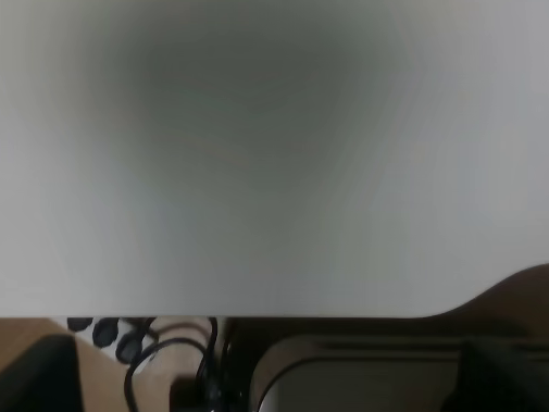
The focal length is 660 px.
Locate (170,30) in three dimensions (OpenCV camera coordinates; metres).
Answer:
(-0.042, -0.070, 0.264)

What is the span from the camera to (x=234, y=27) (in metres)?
0.27

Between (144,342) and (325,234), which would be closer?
(325,234)

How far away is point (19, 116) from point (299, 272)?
12.9cm

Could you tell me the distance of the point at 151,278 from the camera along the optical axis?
269 millimetres

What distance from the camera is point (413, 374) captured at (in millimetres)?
740

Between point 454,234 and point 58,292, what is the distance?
0.17m

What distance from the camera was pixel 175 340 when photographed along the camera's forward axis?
1.04 metres

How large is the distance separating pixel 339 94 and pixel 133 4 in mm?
91

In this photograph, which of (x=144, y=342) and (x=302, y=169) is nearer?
(x=302, y=169)

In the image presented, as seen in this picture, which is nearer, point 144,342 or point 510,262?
point 510,262

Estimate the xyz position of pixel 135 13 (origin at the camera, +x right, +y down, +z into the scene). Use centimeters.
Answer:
(-5.5, -7.7, 26.1)

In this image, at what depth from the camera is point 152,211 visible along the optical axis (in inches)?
10.53

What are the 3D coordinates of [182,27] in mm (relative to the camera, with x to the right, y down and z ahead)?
(-37, -72, 264)

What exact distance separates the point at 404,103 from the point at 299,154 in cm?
4.9

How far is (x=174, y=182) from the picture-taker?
0.27 metres

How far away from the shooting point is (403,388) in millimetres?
737

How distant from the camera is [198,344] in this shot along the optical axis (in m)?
1.05

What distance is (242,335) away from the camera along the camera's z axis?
0.98 meters

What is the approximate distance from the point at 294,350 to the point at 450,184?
1.677 ft

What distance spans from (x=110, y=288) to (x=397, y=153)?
0.429 ft
